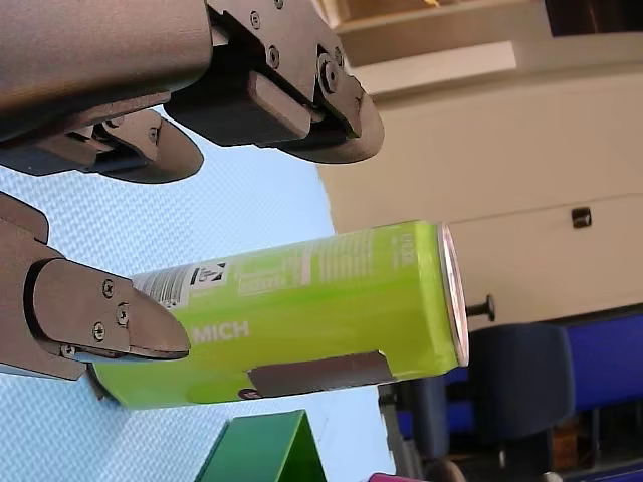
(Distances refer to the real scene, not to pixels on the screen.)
What distance separates the spot at (539, 277) from the spot at (63, 180)?
Answer:
The real-world distance between the spot at (539, 277) and the spot at (63, 180) is approximately 2.37 m.
If you stretched a string from the spot at (468, 189) straight to the spot at (529, 208), how long would it be?
Answer:
The real-world distance between the spot at (468, 189) and the spot at (529, 208) is approximately 0.25 m.
I'm wondering how far the spot at (360, 221) is from the spot at (372, 310).
Answer:
The real-world distance between the spot at (372, 310) and the spot at (360, 221) is approximately 2.31 m.
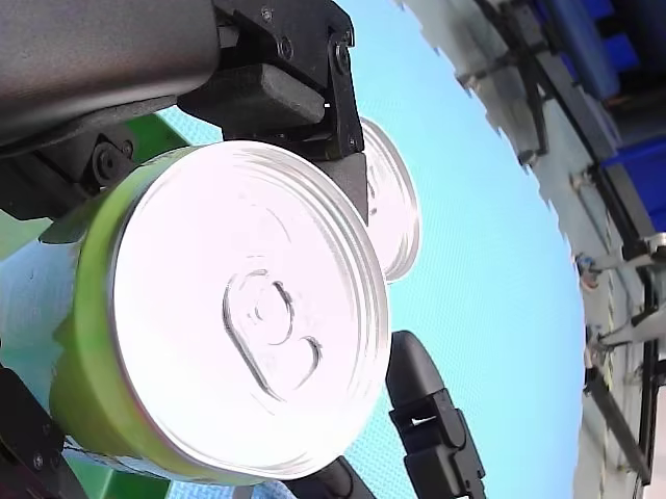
What distance separates the spot at (522, 90) from the spot at (391, 48)?
Answer:
The real-world distance between the spot at (522, 90) and the spot at (391, 48) is approximately 1.85 m.
If you stretched a string from the spot at (456, 224) straight to the spot at (562, 36), how long would it be?
Answer:
The real-world distance between the spot at (456, 224) and the spot at (562, 36) is approximately 1.42 m.
I'm wondering how far the spot at (649, 422) is from the spot at (554, 272).
Answer:
The real-world distance between the spot at (554, 272) and the spot at (649, 422) is approximately 2.07 m.
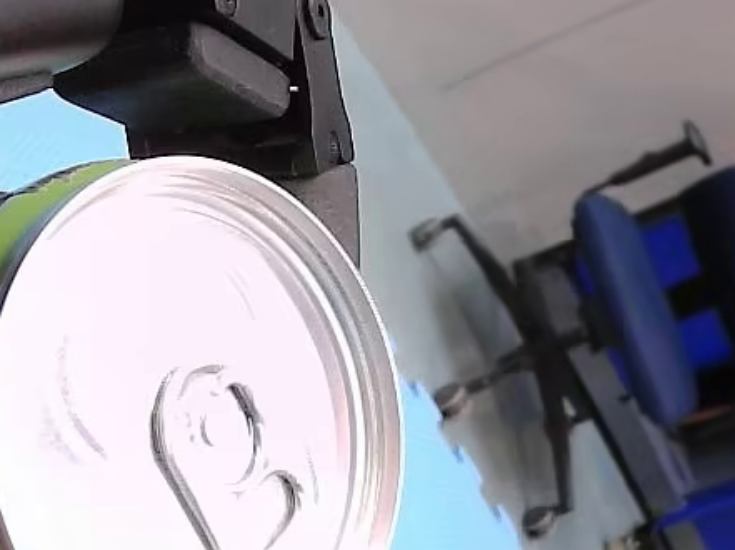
What distance separates the spot at (712, 225) from the spot at (670, 42)?
Answer:
The real-world distance between the spot at (712, 225) and the spot at (670, 42) is approximately 0.40 m.
If you stretched a string from the spot at (734, 144) straight to the spot at (470, 482), how long would it be?
Answer:
The real-world distance between the spot at (734, 144) and the spot at (470, 482) is approximately 1.81 m.
I'm wondering how far the spot at (537, 165) is from the spot at (540, 7).
Answer:
The real-world distance between the spot at (540, 7) and the spot at (537, 165) is approximately 0.36 m.
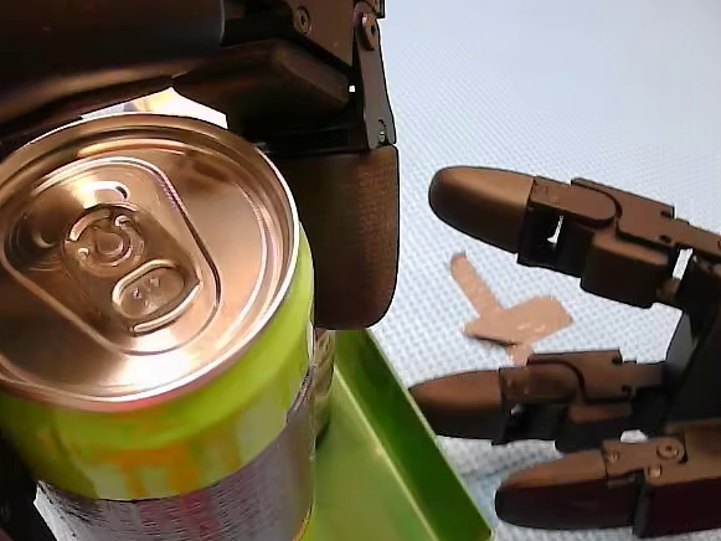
What distance separates the spot at (621, 323) from the spot at (421, 523)?
Answer:
The real-world distance between the spot at (621, 323) and the spot at (421, 523) is approximately 0.14 m.
If you stretched a string from the spot at (720, 474) straight to the spot at (408, 67), how long would it be?
Answer:
The real-world distance between the spot at (720, 474) and the spot at (408, 67) is approximately 0.36 m.
I'm wondering how far the spot at (696, 68) is from the spot at (468, 250).
Answer:
The real-world distance between the spot at (468, 250) and the spot at (696, 68) is approximately 0.28 m.
